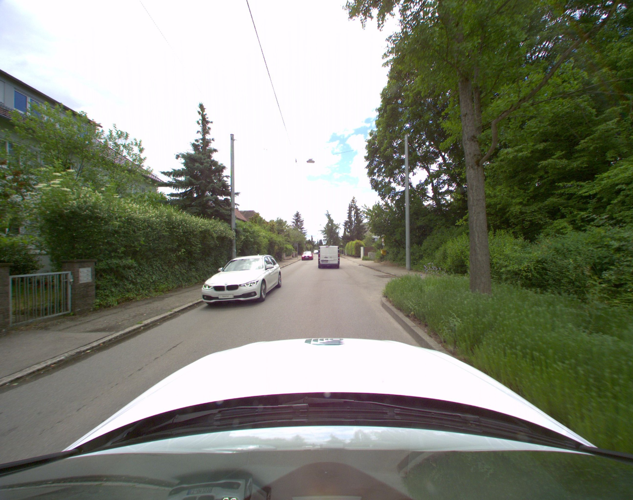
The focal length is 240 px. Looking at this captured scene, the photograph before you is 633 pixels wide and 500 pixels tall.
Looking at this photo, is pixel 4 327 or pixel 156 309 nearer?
pixel 4 327

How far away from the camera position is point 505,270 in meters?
7.62

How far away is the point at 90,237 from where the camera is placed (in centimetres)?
634

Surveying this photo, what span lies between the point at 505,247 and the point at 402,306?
6.00 metres

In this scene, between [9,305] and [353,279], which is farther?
[353,279]

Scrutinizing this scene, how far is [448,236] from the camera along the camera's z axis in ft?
48.9

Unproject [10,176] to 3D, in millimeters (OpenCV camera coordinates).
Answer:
(-7063, -1630, 5396)

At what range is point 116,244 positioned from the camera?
7.17 meters

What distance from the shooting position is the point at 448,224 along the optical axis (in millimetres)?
17226

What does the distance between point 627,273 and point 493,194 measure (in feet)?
20.2

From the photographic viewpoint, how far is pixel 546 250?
6.59 metres

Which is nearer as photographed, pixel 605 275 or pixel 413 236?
pixel 605 275

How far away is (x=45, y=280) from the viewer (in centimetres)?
530

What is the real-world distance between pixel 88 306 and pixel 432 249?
51.7ft

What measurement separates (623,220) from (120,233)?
47.8 ft

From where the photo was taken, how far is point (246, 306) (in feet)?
22.3

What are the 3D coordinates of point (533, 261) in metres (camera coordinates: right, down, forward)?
(6.18, 0.36, 6.89)

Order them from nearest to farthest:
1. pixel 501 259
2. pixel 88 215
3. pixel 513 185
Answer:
pixel 88 215 < pixel 501 259 < pixel 513 185

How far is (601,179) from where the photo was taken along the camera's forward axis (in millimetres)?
7268

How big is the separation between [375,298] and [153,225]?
7.94 metres

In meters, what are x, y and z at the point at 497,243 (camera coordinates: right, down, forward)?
(6.99, -0.20, 9.38)

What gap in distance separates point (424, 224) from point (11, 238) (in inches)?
735

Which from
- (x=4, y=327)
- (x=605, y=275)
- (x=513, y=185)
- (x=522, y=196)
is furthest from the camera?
(x=513, y=185)
